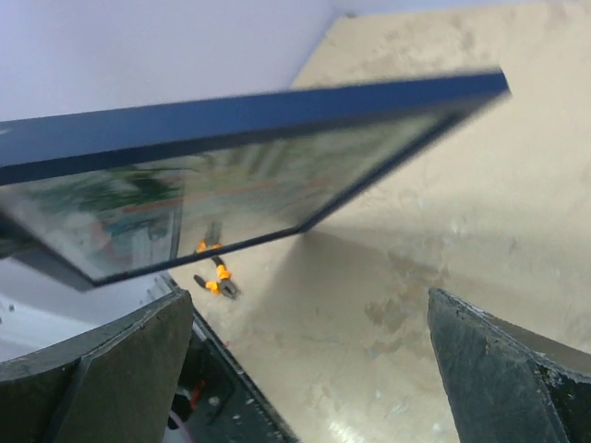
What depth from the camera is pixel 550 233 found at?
1.356ft

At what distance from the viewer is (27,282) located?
76.0cm

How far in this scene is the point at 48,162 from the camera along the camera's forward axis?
16.5 centimetres

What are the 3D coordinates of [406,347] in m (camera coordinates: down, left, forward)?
(0.147, -0.130, 0.460)

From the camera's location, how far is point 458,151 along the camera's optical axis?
539mm

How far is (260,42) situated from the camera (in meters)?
0.867

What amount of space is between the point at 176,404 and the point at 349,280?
0.368 m

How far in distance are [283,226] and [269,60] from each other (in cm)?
49.9

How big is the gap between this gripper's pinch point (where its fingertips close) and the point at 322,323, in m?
0.426

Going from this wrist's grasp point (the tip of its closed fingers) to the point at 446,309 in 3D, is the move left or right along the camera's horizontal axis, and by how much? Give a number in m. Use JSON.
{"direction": "right", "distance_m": 0.042}

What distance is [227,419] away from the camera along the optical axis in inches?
23.25

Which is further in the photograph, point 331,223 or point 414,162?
point 331,223

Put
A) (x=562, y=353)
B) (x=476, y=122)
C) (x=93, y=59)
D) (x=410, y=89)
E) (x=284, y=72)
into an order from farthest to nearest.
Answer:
(x=284, y=72) → (x=93, y=59) → (x=476, y=122) → (x=410, y=89) → (x=562, y=353)

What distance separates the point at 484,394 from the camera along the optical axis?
9.5 cm

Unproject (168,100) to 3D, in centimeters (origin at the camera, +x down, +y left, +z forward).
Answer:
(-23.8, 24.8, 80.0)

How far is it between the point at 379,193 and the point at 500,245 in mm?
199

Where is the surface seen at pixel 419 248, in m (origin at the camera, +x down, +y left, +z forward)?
(0.035, -0.160, 0.509)

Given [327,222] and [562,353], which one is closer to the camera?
[562,353]

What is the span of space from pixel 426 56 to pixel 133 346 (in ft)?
2.300

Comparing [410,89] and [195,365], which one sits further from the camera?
[195,365]

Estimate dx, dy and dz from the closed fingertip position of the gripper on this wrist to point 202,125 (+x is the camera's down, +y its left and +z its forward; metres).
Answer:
(-0.072, 0.047, 0.040)

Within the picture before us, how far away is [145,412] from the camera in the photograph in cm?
10.6

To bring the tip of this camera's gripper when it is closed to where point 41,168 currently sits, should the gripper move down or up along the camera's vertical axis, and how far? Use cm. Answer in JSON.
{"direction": "up", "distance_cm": 5.0}

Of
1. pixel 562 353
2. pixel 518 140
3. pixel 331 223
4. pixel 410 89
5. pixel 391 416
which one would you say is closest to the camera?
pixel 562 353

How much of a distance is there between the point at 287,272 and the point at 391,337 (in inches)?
8.71

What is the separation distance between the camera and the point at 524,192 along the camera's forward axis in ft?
1.486

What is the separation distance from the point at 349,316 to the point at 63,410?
48.3 centimetres
